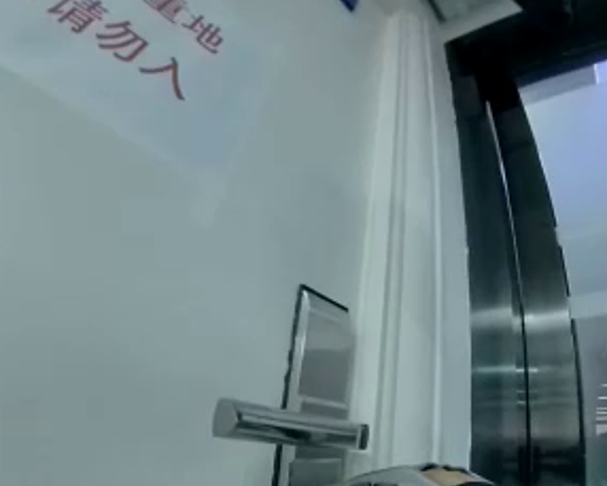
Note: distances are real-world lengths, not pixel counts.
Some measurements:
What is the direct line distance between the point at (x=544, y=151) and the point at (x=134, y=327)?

Around 101.7 cm, point to point.

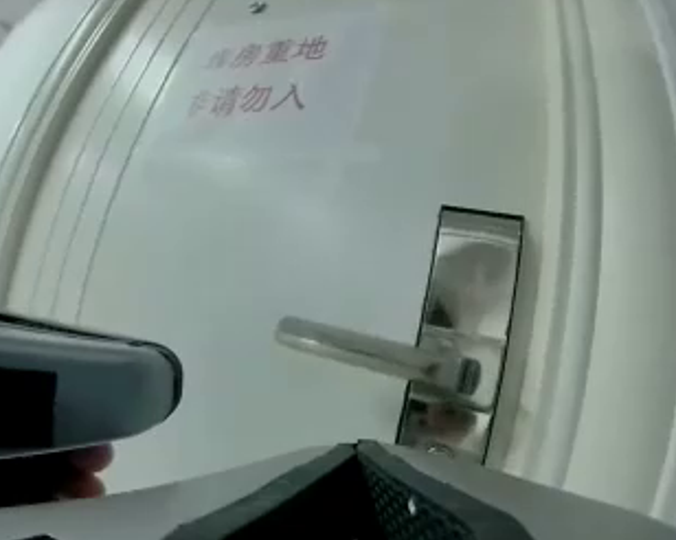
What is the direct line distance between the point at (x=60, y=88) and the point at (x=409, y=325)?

Around 77.2 cm, point to point.

